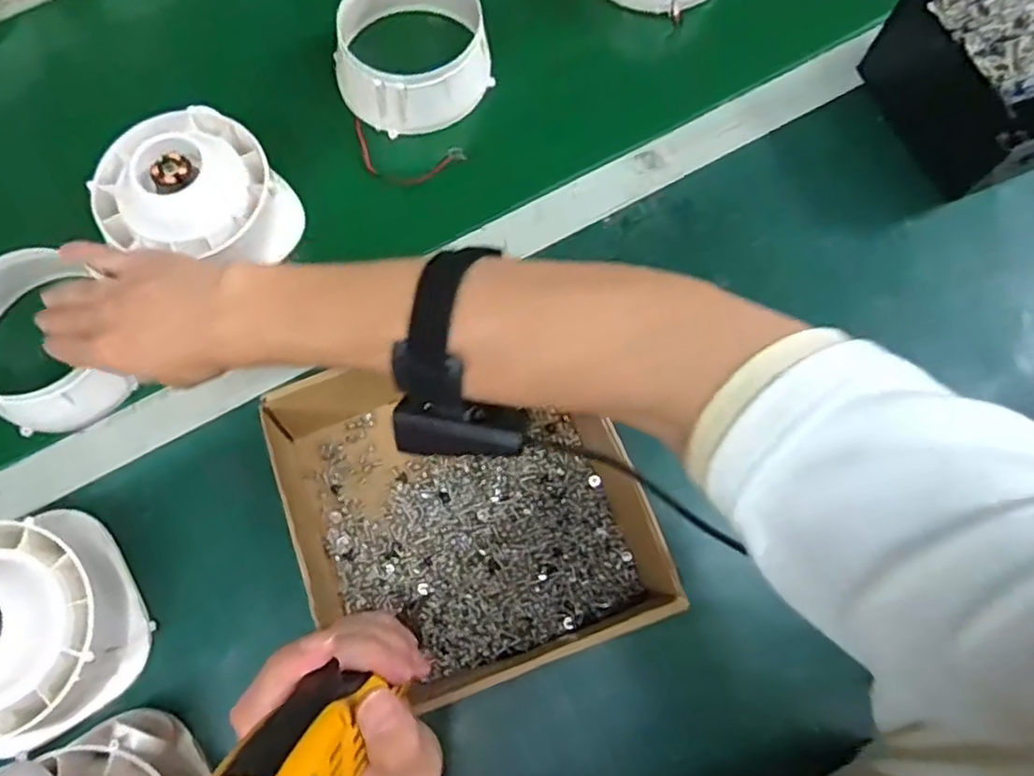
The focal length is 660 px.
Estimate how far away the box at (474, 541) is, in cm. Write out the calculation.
Opposite edges: (314, 626), (646, 495)
Real size: about 22.5 cm
Apparent size = sqrt((646 - 314)^2 + (626 - 495)^2) = 357 px
Distance = focal length * real size / apparent size = 660 * 22.5 / 357 = 41.6 cm
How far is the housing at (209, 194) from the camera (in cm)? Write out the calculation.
Opposite edges: (90, 204), (302, 204)
Real size: about 15.9 cm
Apparent size = 302 - 90 = 212 px
Distance = focal length * real size / apparent size = 660 * 15.9 / 212 = 49.5 cm
